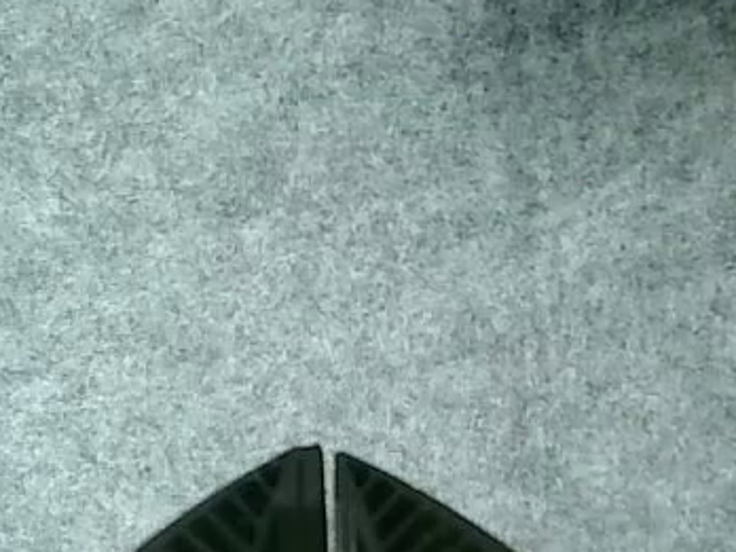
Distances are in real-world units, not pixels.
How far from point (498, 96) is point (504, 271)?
0.038 m

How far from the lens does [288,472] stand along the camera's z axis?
0.413 feet

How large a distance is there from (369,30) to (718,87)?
7.2cm

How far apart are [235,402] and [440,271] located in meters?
0.058

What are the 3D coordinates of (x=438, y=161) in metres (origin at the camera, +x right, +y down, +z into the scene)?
(0.015, -0.024, 0.205)

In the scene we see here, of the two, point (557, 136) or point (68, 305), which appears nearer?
point (557, 136)

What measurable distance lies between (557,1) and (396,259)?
6.3cm

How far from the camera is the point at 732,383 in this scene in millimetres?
207

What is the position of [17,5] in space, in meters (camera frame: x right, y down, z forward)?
(-0.075, -0.058, 0.208)

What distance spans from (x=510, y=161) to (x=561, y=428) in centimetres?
6.2

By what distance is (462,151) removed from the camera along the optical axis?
20.4 cm

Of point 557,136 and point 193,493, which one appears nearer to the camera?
point 557,136

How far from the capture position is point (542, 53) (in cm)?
19.7

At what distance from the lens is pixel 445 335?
21.4 cm

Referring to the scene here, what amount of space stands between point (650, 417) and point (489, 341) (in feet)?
0.130

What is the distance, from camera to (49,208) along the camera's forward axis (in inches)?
8.61

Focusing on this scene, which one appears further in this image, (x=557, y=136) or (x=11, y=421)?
(x=11, y=421)

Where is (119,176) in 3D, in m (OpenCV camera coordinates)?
(-0.055, -0.022, 0.215)

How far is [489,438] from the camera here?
0.717ft

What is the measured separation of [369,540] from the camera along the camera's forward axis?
0.373 ft

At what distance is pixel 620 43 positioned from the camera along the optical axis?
0.637ft
